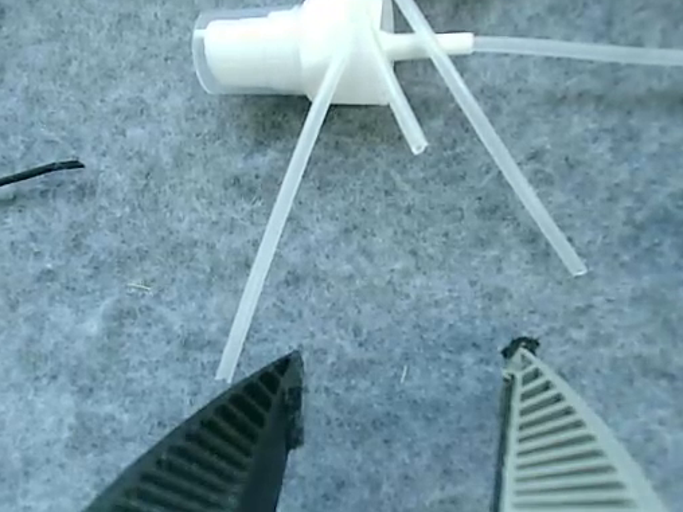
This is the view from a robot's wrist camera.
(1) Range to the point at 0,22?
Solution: Estimated at 161 mm.
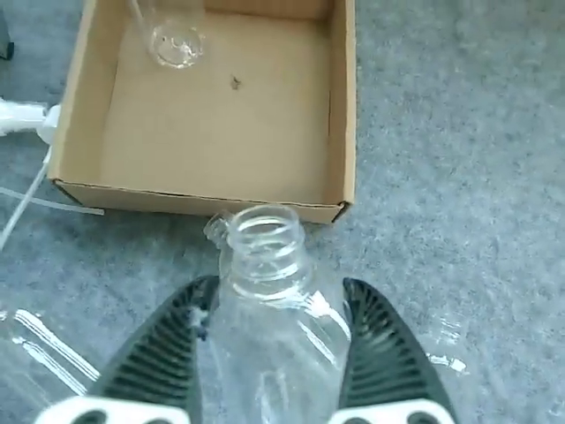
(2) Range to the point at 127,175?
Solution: Estimated at 240 mm.
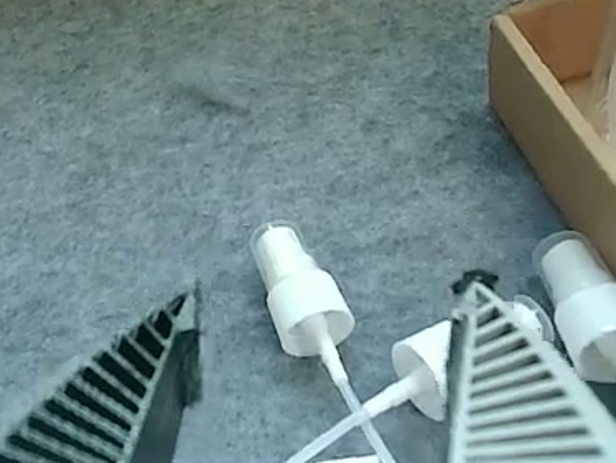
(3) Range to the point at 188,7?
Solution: Estimated at 347 mm.
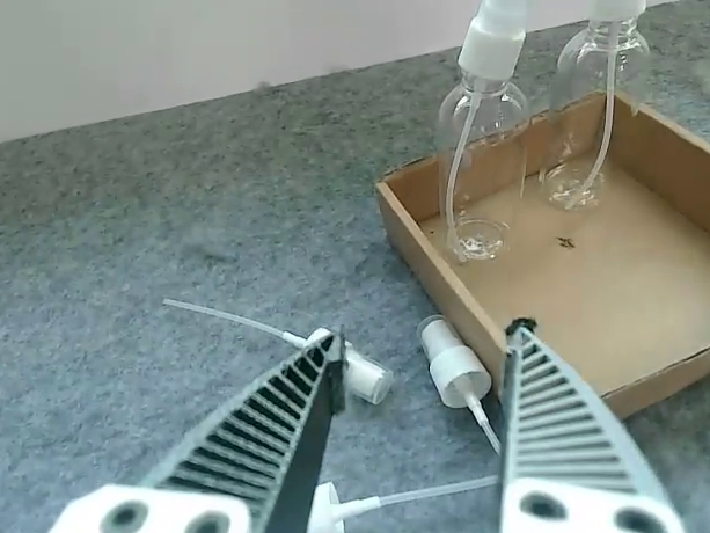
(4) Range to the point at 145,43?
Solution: Estimated at 412 mm.
